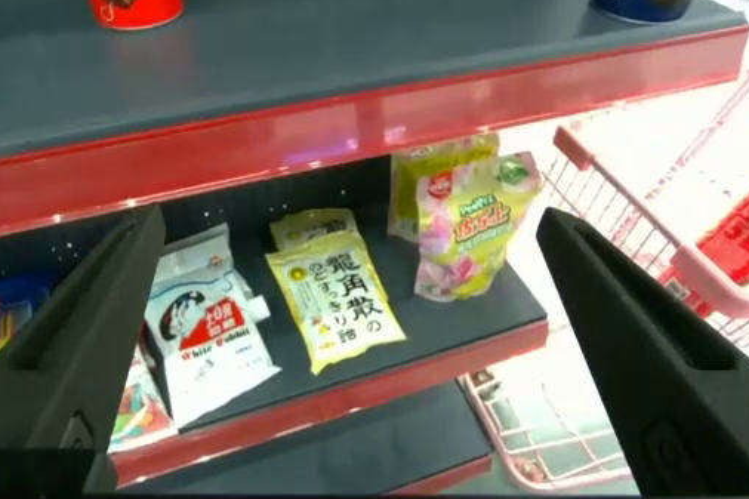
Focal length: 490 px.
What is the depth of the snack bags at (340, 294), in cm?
68.5
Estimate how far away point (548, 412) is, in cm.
106.9
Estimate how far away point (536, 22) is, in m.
0.335
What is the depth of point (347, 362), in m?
0.616
